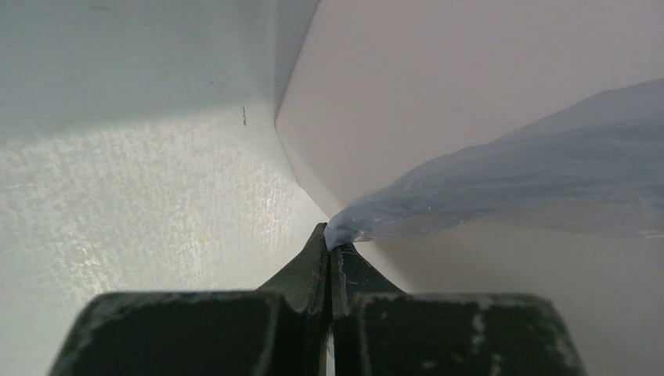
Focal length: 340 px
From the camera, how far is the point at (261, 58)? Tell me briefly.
From where the picture was taken, the point at (261, 58) is about 0.147 m away.
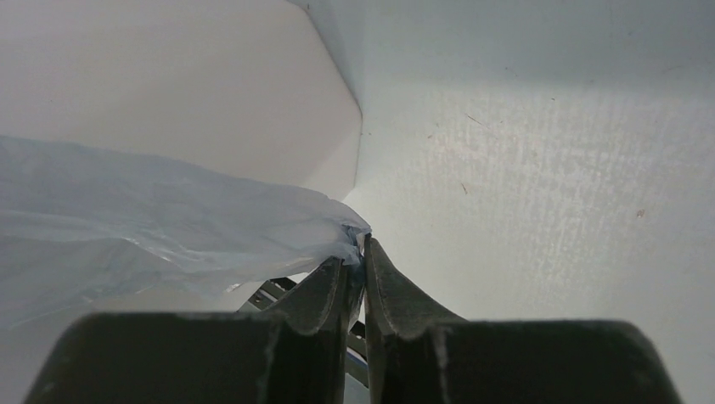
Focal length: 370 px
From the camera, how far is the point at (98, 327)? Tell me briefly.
From where the picture was taken, the point at (98, 327) is about 0.032 m away.
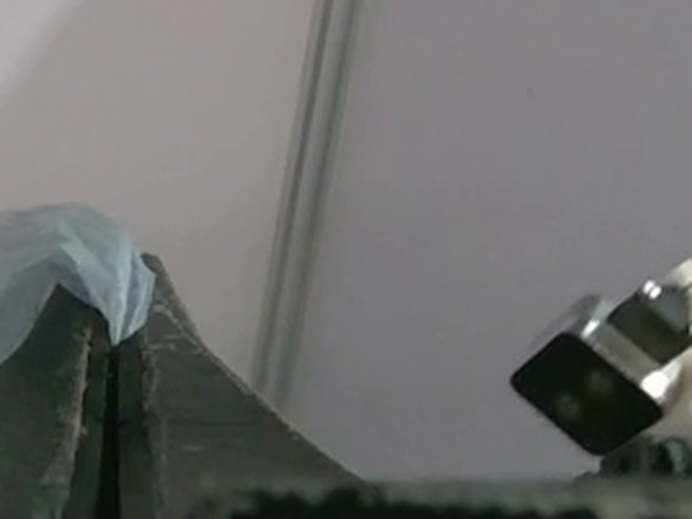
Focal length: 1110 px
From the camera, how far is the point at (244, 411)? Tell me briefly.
From where the picture was taken, the point at (244, 411) is about 0.092 m away.
